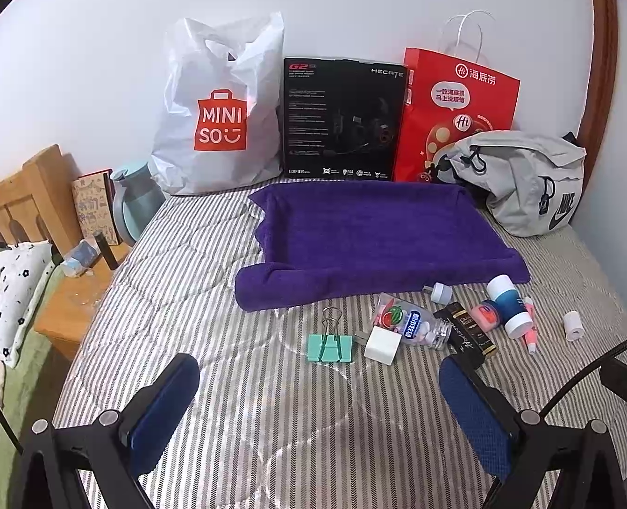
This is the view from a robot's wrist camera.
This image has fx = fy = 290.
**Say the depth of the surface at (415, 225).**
It's 425 millimeters away.

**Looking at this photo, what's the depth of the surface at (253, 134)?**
Roughly 431 millimeters.

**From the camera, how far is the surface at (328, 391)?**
It's roughly 234 millimeters from the lens.

